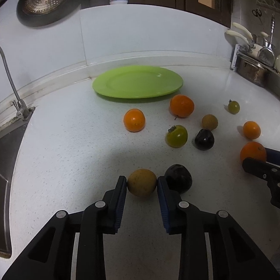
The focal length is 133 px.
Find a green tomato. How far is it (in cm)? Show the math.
Pixel: (176, 135)
Edge pixels: (172, 147), (181, 125)
Size in pixels = √((181 - 172)² + (147 - 125)²) = 24 px
Real size ≈ 3.0 cm
Depth = focal length × real size / size in pixels = 133 × 3.0 / 24 = 16.6 cm
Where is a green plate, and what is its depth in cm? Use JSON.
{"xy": [138, 81], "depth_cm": 30.6}
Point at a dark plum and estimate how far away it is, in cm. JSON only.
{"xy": [178, 178], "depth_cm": 11.8}
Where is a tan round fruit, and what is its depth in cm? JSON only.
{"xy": [141, 182], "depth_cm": 11.1}
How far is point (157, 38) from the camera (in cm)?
34.6
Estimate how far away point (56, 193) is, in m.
0.13
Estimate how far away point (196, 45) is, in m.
0.40
